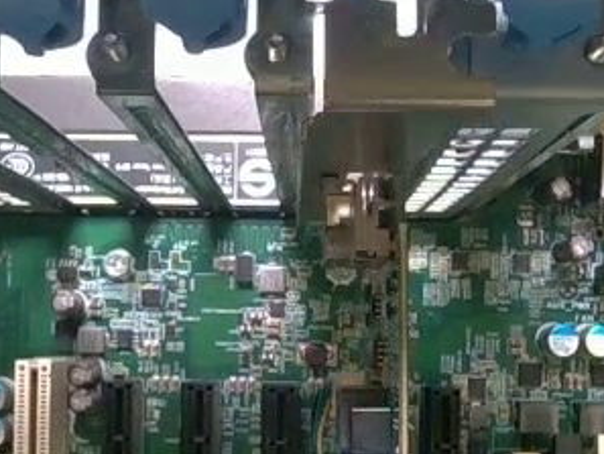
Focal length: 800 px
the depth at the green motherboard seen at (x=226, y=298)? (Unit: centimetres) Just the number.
21.1
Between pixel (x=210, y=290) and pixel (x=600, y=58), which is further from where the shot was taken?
pixel (x=210, y=290)
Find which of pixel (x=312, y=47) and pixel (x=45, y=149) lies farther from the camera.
pixel (x=45, y=149)
